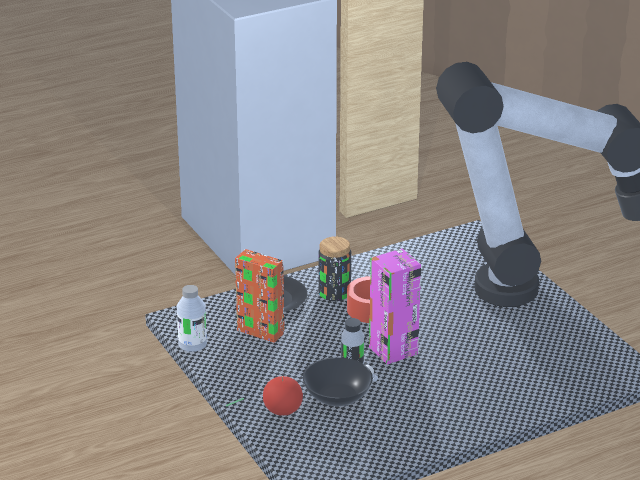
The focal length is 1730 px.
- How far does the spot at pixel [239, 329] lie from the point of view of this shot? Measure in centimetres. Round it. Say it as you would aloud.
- three hundred forty-seven centimetres
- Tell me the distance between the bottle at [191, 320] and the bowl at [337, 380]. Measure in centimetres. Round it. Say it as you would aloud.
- thirty-one centimetres
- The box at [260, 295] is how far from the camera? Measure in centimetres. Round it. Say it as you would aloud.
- three hundred forty centimetres
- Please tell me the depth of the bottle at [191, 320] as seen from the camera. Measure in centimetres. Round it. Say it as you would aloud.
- three hundred thirty-seven centimetres
